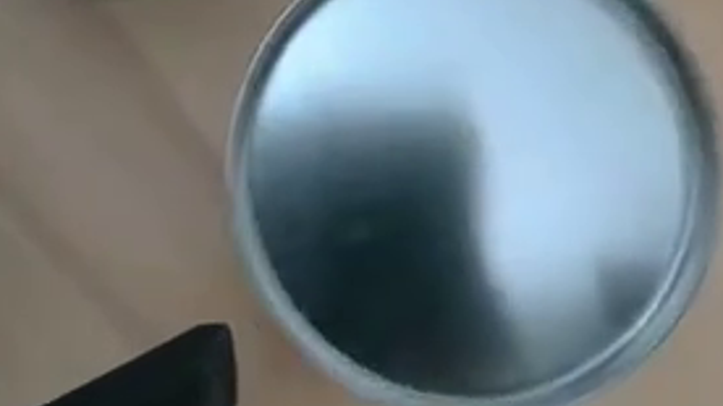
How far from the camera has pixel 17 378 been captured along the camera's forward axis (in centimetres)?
20.3

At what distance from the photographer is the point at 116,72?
0.20 m

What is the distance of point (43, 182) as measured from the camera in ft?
0.67

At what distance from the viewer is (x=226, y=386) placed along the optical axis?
0.10 m

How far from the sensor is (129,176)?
20.3cm

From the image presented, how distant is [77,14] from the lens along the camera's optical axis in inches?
8.01

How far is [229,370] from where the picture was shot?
4.22 inches

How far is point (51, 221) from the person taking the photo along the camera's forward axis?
204 mm

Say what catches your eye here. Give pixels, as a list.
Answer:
- silver-topped can (472,174)

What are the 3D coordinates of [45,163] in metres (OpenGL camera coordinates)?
(-0.071, 0.009, -0.204)
